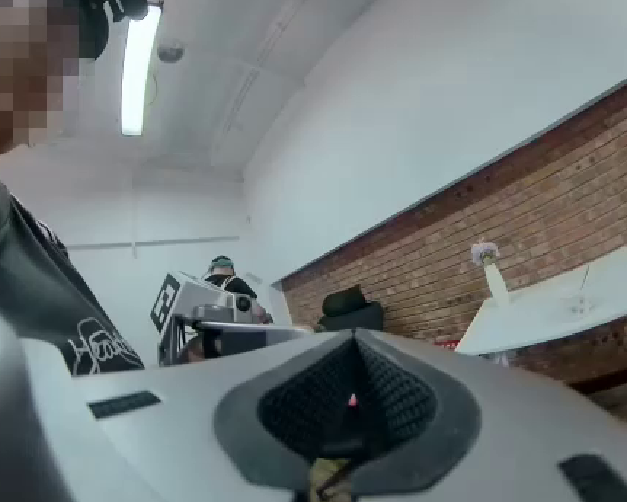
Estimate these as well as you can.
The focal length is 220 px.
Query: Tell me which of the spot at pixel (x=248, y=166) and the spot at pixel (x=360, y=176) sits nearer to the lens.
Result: The spot at pixel (x=360, y=176)
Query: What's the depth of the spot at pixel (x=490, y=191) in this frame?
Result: 0.94 m
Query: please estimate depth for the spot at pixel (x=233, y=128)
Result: 2.46 m
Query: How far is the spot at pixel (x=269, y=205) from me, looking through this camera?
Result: 2.63 m
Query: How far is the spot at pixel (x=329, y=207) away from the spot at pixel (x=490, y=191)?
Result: 1.20 m
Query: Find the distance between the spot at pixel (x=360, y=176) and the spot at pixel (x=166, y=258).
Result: 2.43 m
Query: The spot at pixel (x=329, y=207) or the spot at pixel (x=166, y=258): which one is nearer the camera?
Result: The spot at pixel (x=329, y=207)
